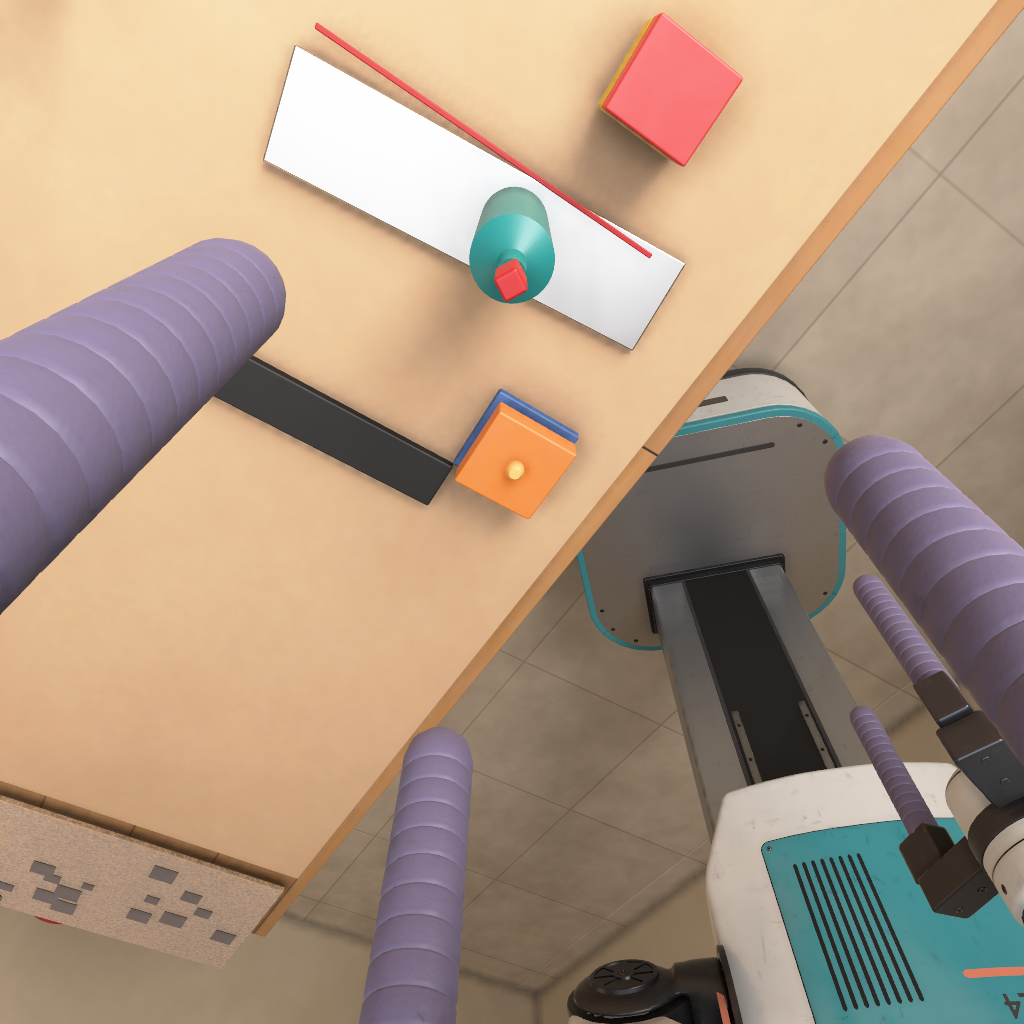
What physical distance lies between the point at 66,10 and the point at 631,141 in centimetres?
39.7

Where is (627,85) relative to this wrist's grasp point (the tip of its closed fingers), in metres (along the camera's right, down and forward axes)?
(0.072, -0.273, 0.296)

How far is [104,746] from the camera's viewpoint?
2.824 feet

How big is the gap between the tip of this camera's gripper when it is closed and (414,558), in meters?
0.573

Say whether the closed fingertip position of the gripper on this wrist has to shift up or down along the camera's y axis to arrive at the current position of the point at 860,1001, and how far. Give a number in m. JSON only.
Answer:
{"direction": "down", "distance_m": 0.379}

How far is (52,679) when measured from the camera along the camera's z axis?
80.0 cm

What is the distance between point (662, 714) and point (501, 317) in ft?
5.142

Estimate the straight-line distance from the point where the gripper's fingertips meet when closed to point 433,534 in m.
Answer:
0.552

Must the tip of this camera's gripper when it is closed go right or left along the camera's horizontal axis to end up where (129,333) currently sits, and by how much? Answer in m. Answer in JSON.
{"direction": "left", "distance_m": 0.041}

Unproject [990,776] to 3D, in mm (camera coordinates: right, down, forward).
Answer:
(215, 119, 309)

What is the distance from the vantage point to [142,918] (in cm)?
104.6

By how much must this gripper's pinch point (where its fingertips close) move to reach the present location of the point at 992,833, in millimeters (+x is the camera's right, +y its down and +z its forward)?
(223, 147, 180)

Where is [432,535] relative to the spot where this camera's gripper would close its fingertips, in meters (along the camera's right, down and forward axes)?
(-0.081, 0.021, 0.547)

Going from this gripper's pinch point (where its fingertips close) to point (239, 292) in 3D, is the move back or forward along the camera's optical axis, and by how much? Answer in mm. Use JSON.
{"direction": "back", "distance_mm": 47}

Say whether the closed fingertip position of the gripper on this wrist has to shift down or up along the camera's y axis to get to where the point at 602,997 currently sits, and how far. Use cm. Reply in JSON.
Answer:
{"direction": "down", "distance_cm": 40.9}

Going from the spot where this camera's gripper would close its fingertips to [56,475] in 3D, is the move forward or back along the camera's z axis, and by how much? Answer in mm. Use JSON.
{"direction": "back", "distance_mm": 86}

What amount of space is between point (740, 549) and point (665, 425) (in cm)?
74.0

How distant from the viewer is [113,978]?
2073mm

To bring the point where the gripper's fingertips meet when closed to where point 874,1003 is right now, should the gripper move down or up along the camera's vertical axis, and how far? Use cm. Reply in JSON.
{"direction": "down", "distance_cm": 37.7}

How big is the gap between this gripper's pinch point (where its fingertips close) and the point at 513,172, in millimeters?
446
